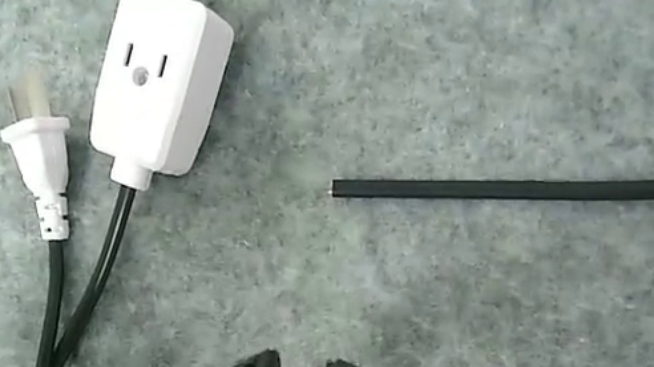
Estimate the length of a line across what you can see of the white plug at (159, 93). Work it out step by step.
True size ~ 3.6 cm
Opposite edges: (99, 77), (212, 107)
Apparent size = sqrt((212 - 99)**2 + (107 - 77)**2) = 117 px
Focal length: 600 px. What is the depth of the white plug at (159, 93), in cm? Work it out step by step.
Depth = focal length * true size / apparent size = 600 * 3.6 / 117 = 18.5 cm
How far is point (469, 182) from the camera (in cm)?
18.1
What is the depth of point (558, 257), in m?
0.175
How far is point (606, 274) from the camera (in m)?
0.169
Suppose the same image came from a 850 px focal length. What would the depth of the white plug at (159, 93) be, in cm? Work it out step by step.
Depth = focal length * true size / apparent size = 850 * 3.6 / 117 = 26.2 cm
